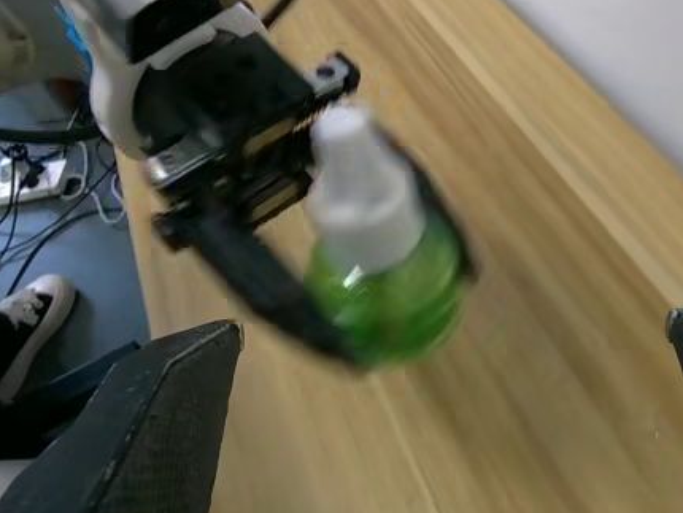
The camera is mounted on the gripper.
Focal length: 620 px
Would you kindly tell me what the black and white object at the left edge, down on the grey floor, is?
It is a shoe on a person's foot.
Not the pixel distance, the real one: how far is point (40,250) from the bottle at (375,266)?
1.310 m
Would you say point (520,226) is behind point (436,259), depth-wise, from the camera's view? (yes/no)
Yes
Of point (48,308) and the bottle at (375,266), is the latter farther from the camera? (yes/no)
No
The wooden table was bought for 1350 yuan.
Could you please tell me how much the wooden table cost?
The wooden table cost 1350 yuan.
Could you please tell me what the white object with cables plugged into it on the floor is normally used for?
Supplying power to electrical devices.
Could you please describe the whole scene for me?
A robotic gripper holds a small green bottle with a white top above a light wooden table. Dark gripper fingers are visible at the left and right edges of the photo. On the floor to the left, there are cables, a white power strip and someone's shoe.
